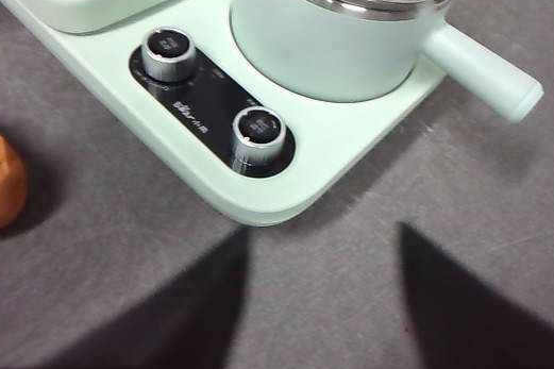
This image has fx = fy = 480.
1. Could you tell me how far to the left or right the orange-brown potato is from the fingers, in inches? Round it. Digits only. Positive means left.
+7
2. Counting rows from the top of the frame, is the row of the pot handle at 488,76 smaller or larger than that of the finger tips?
smaller
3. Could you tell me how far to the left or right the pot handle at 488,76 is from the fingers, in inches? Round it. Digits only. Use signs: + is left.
-4
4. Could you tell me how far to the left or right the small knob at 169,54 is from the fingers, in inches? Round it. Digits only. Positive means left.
+4
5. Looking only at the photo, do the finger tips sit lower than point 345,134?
yes
